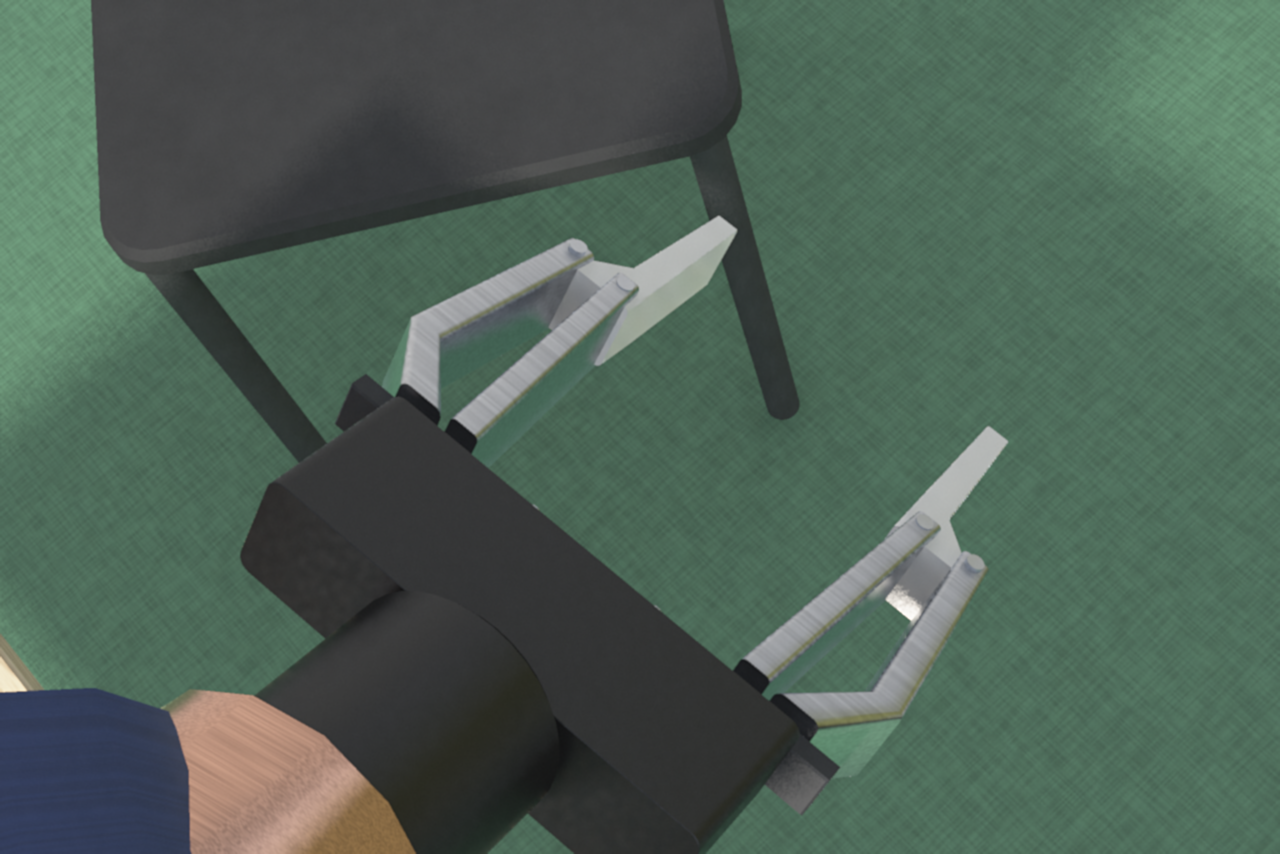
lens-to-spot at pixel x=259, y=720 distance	0.37 meters
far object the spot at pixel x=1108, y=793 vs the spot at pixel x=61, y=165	The spot at pixel x=61, y=165
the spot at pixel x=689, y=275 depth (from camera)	0.55 meters
